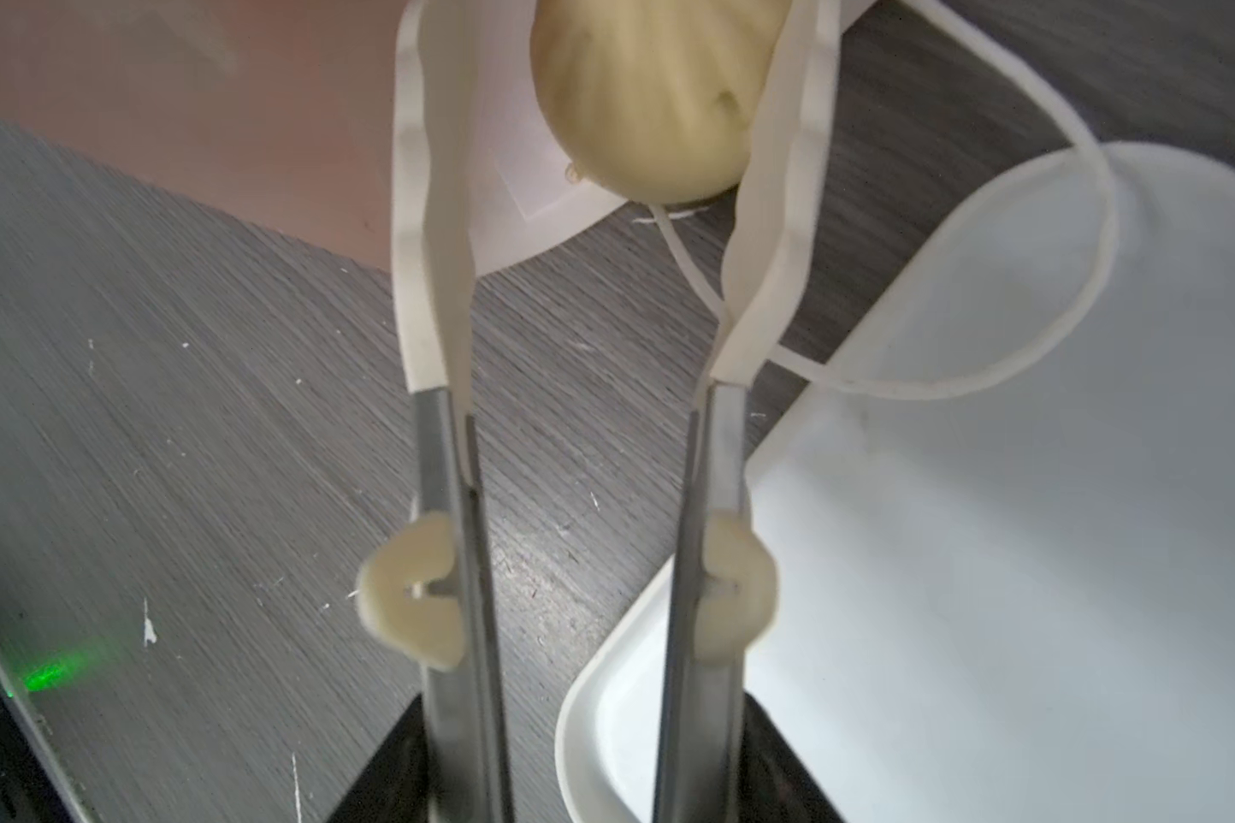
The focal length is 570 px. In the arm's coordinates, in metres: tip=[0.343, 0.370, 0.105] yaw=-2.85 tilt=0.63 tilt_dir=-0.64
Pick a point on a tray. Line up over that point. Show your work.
Tray: pixel (1089, 583)
Where the gripper would land: (579, 719)
Gap right in the image ~ 0.095 m
Gap up in the image ~ 0.008 m
Image right, in the arm's axes = (cos(yaw), sin(yaw)) = (cos(-2.85), sin(-2.85)) = (-0.958, -0.287)
Image up, in the arm's axes = (-sin(yaw), cos(yaw)) = (0.287, -0.958)
Move = gap right * image right + gap up * image up = 0.095 * (-0.958, -0.287) + 0.008 * (0.287, -0.958) = (-0.089, -0.035) m
Target = tip + move = (0.343, 0.370) + (-0.089, -0.035) = (0.254, 0.335) m
Distance to move = sqrt((-0.089)**2 + (-0.035)**2) = 0.096 m
Lined up to begin with (within 0.02 m)? 0.096 >= 0.02, so no
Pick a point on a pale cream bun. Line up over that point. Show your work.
Pale cream bun: pixel (654, 68)
Where the gripper would land: (579, 719)
Gap right in the image ~ 0.004 m
Gap up in the image ~ 0.118 m
Image right, in the arm's axes = (cos(yaw), sin(yaw)) = (cos(-2.85), sin(-2.85)) = (-0.958, -0.287)
Image up, in the arm's axes = (-sin(yaw), cos(yaw)) = (0.287, -0.958)
Move = gap right * image right + gap up * image up = 0.004 * (-0.958, -0.287) + 0.118 * (0.287, -0.958) = (0.030, -0.114) m
Target = tip + move = (0.343, 0.370) + (0.030, -0.114) = (0.373, 0.256) m
Distance to move = sqrt(0.030**2 + (-0.114)**2) = 0.118 m
Lined up to begin with (within 0.02 m)? 0.118 >= 0.02, so no
